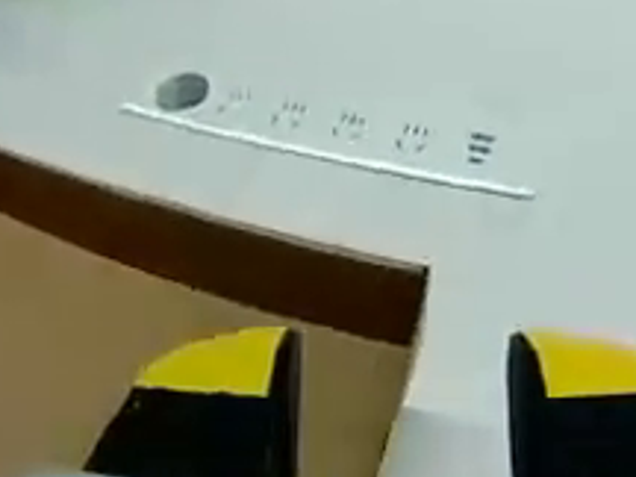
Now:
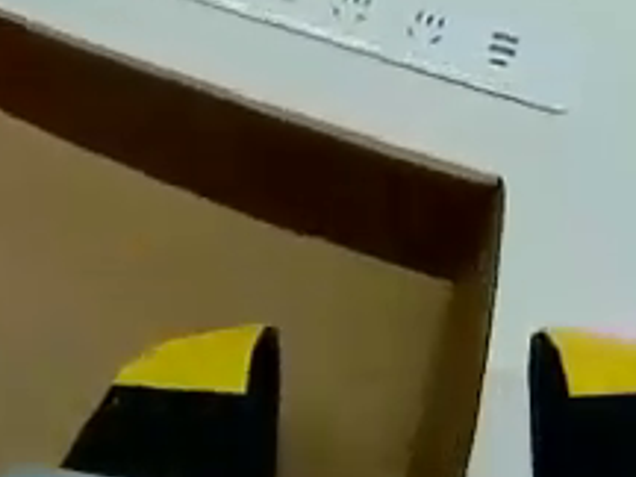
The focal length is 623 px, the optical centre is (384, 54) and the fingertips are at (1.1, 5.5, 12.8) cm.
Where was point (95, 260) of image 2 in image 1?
[137, 350]
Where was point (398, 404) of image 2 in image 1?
[366, 462]
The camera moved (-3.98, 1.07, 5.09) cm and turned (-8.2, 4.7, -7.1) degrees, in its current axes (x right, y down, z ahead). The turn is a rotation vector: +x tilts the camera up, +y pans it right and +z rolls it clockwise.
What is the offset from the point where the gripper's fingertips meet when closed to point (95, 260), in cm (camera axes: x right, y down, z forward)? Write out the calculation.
In image 1: (137, 350)
Lens distortion: too large to triangulate
Depth ≈ 16.0 cm
Right of the camera ≈ -8.4 cm
Down from the camera ≈ 6.0 cm
From the fingertips = (right, down, depth) − fingertips = (-8.4, 6.0, 16.0) − (1.1, 5.5, 12.8) = (-9.5, 0.5, 3.2) cm
Between the fingers? no
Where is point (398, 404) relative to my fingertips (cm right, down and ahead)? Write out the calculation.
In image 1: (366, 462)
Lens distortion: too large to triangulate
Depth ≈ 14.1 cm
Right of the camera ≈ 0.4 cm
Down from the camera ≈ 8.9 cm
From the fingertips = (right, down, depth) − fingertips = (0.4, 8.9, 14.1) − (1.1, 5.5, 12.8) = (-0.7, 3.4, 1.3) cm
Between the fingers? no
